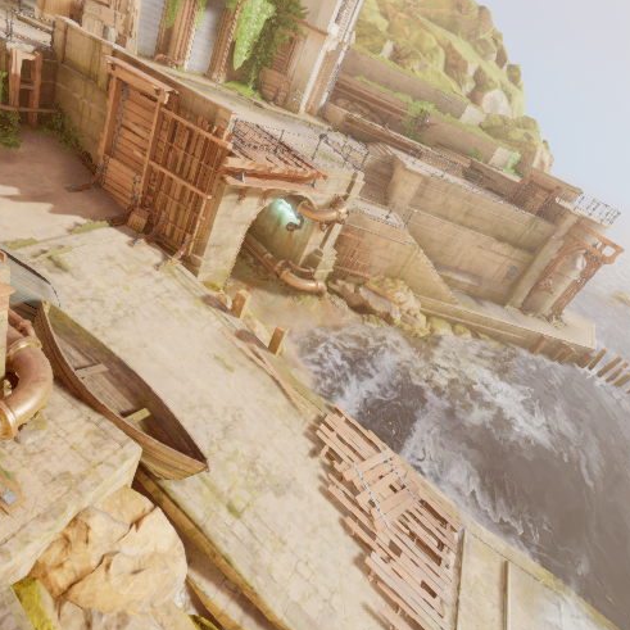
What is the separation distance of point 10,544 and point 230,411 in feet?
19.4

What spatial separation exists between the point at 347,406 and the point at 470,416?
6377mm

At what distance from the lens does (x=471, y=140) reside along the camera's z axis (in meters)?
28.4

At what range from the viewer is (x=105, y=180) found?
14851 millimetres

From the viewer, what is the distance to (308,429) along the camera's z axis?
13.0 m

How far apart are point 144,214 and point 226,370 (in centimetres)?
650

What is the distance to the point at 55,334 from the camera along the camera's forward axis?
9.74m

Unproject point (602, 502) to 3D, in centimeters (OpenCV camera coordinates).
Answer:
(1292, 837, 1982)

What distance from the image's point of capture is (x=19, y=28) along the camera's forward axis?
580 inches

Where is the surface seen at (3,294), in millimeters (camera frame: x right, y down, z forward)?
(-4242, -288, 5384)

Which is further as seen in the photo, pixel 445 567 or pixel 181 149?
pixel 181 149

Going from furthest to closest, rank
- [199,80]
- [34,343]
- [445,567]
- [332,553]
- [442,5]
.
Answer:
[442,5] → [199,80] → [445,567] → [332,553] → [34,343]

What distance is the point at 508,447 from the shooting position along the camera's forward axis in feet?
64.2

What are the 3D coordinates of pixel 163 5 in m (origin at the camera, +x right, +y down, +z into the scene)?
(-7.42, -15.13, 18.71)

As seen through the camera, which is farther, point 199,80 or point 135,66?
point 199,80

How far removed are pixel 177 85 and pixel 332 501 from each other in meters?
13.6

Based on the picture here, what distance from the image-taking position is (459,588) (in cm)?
1198

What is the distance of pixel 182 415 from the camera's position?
10.7 m

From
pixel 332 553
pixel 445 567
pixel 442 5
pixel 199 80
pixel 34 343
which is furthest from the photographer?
pixel 442 5

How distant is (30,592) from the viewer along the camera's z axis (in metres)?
6.65

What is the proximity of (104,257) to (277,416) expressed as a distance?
7.48 m

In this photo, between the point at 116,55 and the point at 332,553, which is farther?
the point at 116,55

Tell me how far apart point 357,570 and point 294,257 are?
1308 cm
